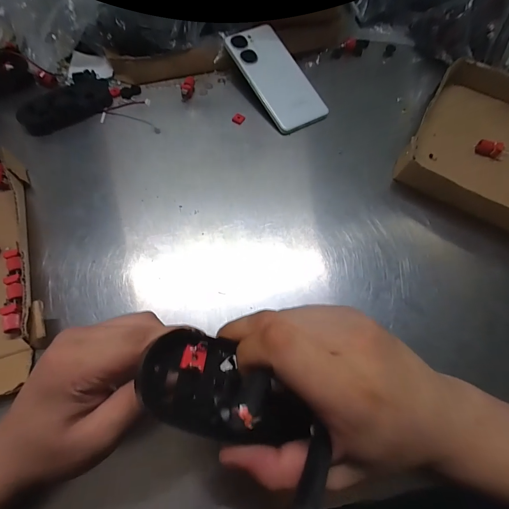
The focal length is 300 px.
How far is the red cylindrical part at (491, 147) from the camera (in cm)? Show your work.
Edges: (475, 146), (502, 151)
True span parallel to the image plane ≈ 3.5 cm
Span in the image = √((502 − 475)² + (151 − 146)²) = 27 px
Distance from the camera = focal length × true span ÷ span in the image = 300 × 3.5 ÷ 27 = 38.9 cm
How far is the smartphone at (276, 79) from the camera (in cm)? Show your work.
Edges: (244, 30), (306, 126)
True span parallel to the image plane ≈ 15.3 cm
Span in the image = √((306 − 244)² + (126 − 30)²) = 114 px
Distance from the camera = focal length × true span ÷ span in the image = 300 × 15.3 ÷ 114 = 40.3 cm
